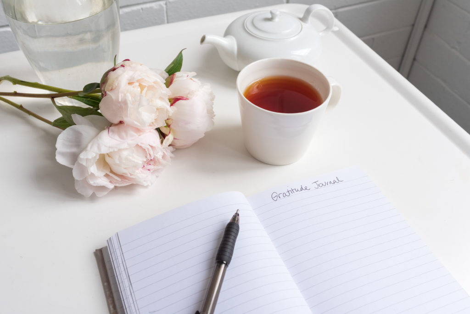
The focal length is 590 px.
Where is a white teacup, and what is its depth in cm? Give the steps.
Pixel: (278, 125)
Edges: (265, 162), (299, 61)
Span in pixels = √((299 − 265)² + (162 − 61)²) = 107 px
Actual span ≈ 10.7 cm
Distance from the camera = focal length × actual span / span in pixels = 590 × 10.7 / 107 = 59.0 cm
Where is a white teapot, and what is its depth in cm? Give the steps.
Pixel: (271, 37)
Edges: (201, 43), (332, 27)
Span in pixels = √((332 − 201)² + (43 − 27)²) = 132 px
Actual span ≈ 15.5 cm
Distance from the camera = focal length × actual span / span in pixels = 590 × 15.5 / 132 = 69.3 cm
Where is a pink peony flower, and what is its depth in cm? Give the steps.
Pixel: (110, 154)
Edges: (57, 150), (169, 160)
Span in pixels = √((169 − 57)² + (160 − 150)²) = 112 px
Actual span ≈ 10.6 cm
Distance from the camera = focal length × actual span / span in pixels = 590 × 10.6 / 112 = 55.8 cm
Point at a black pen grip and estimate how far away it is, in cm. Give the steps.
Pixel: (228, 243)
Edges: (221, 261), (234, 222)
Span in pixels = √((234 − 221)² + (261 − 222)²) = 41 px
Actual span ≈ 3.6 cm
Distance from the camera = focal length × actual span / span in pixels = 590 × 3.6 / 41 = 51.8 cm
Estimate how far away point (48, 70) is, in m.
0.641
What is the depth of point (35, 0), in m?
0.596
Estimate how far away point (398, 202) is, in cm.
58.7
